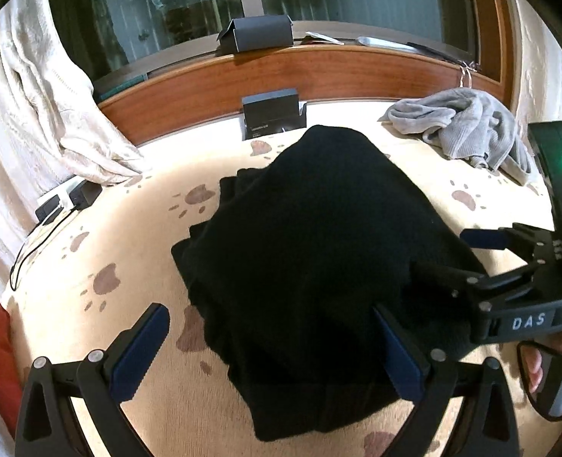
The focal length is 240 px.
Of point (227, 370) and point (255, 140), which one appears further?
point (255, 140)

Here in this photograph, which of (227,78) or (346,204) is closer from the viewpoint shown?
(346,204)

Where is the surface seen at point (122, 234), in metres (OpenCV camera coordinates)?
(-0.205, 0.006, 0.254)

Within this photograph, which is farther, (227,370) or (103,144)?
(103,144)

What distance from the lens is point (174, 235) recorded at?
0.784 ft

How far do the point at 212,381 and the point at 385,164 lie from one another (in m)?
0.231

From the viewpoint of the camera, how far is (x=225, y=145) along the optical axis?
1.285ft

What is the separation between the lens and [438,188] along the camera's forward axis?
252 millimetres

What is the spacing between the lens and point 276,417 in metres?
0.100

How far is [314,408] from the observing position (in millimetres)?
99

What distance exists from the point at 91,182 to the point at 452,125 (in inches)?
25.58

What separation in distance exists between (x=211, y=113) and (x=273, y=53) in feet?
0.495

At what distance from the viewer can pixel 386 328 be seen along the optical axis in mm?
87

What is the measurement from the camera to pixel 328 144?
231 mm

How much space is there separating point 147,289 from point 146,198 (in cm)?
17.2

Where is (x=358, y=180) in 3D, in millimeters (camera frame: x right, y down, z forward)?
(63, -39, 182)

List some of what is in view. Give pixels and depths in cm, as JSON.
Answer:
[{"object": "paw-print blanket", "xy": [100, 252], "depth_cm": 23.3}]

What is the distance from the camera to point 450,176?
0.894ft
